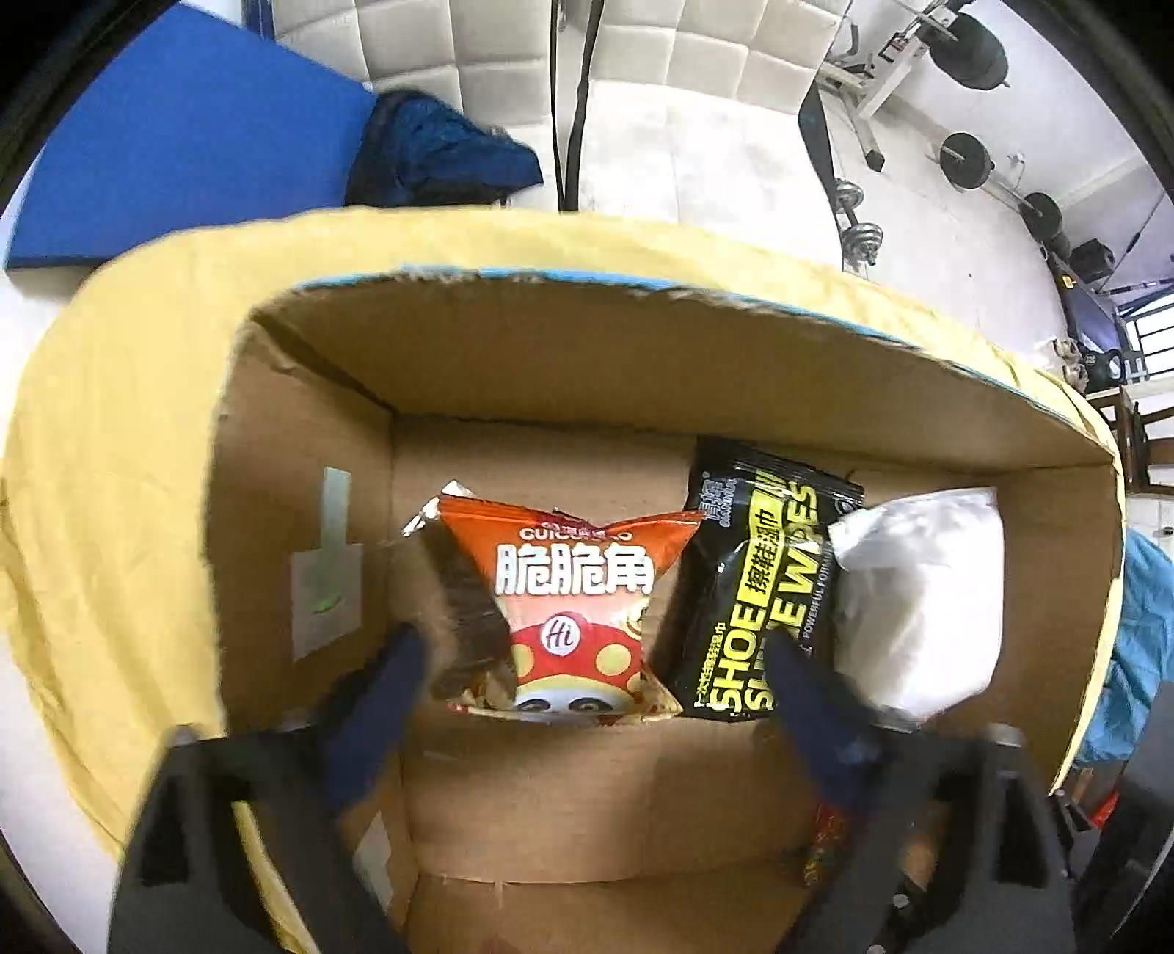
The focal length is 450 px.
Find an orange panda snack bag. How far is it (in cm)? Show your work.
Position in the image: (569, 584)
Edges: (557, 712), (570, 515)
Size in pixels = √((570 − 557)² + (712 − 515)²) = 197 px
True size ≈ 6.1 cm
Distance = focal length × true size / size in pixels = 450 × 6.1 / 197 = 13.9 cm
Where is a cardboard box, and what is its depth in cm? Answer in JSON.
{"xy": [548, 392], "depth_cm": 13.6}
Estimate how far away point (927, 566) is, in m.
0.139
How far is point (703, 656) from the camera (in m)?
0.163
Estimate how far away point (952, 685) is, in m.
0.137
